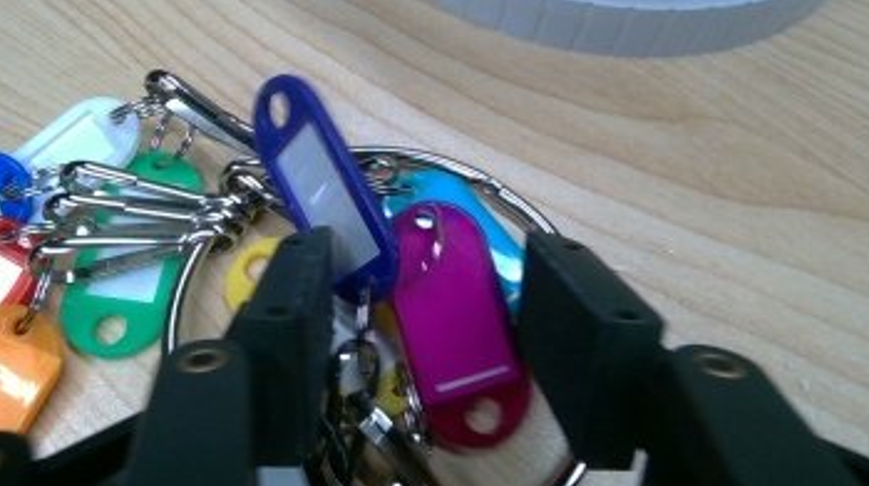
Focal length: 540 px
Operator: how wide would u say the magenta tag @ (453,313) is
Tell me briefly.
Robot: Around 2.0 cm across.
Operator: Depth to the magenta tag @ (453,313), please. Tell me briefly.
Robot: 10.3 cm.
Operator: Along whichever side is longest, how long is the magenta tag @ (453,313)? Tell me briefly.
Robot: Maybe 4.9 cm.
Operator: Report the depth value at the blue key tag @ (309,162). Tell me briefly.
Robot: Maybe 9.7 cm.
